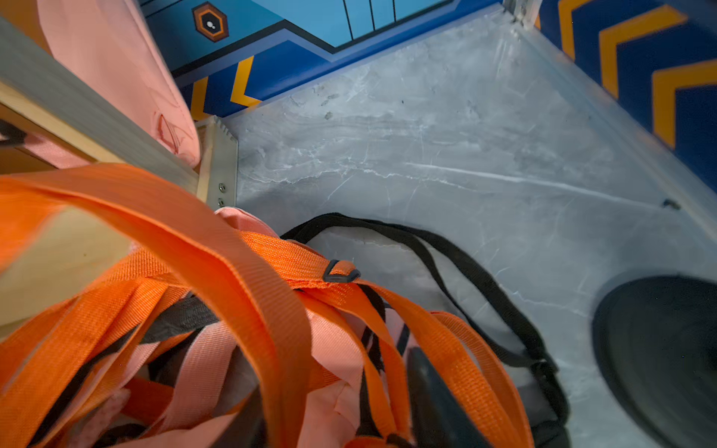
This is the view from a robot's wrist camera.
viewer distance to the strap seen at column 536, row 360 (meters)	0.179
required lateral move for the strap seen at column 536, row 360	right
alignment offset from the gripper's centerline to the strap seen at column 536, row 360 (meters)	0.131 right, then 0.076 down
